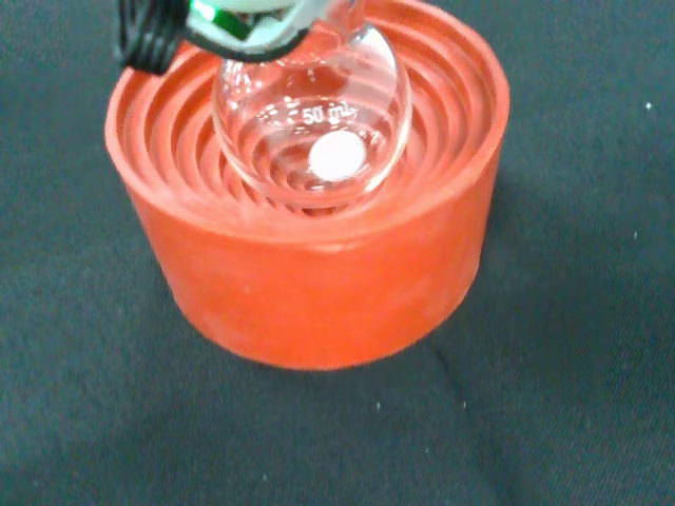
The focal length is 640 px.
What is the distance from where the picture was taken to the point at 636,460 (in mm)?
146

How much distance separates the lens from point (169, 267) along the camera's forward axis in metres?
0.157

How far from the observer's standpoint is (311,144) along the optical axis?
5.73 inches

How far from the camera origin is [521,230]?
0.189 m

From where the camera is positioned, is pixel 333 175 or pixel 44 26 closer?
pixel 333 175

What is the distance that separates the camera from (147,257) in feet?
0.621

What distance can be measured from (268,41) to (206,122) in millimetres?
50

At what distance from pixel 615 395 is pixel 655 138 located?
98mm

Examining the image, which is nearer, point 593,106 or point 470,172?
point 470,172

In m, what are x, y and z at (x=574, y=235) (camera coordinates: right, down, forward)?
(0.068, -0.005, 0.187)

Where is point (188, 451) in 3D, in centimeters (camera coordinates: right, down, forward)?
(-3.6, 4.6, 15.2)

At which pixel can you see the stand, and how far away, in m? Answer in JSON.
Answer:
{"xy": [317, 274], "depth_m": 0.134}

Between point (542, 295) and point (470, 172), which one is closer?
point (470, 172)

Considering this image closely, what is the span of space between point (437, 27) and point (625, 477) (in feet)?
0.389

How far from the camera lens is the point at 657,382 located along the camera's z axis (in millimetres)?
157

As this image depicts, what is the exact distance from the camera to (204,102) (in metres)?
0.171

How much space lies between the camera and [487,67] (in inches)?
6.20

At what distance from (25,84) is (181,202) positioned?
0.472 ft
